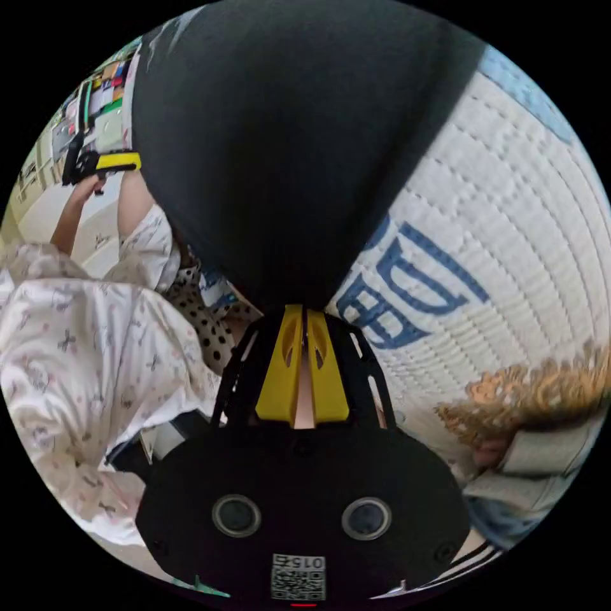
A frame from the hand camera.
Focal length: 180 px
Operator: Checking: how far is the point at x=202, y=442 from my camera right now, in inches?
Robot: The point at x=202, y=442 sits about 1.7 inches away.
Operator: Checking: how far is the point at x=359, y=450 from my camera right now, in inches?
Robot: The point at x=359, y=450 sits about 1.7 inches away.
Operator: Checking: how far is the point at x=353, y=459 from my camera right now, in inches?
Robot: The point at x=353, y=459 sits about 1.6 inches away.
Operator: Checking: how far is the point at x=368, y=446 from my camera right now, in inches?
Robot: The point at x=368, y=446 sits about 1.7 inches away.
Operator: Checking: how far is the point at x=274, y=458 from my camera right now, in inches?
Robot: The point at x=274, y=458 sits about 1.6 inches away.
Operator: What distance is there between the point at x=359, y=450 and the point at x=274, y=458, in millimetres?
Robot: roughly 25 millimetres
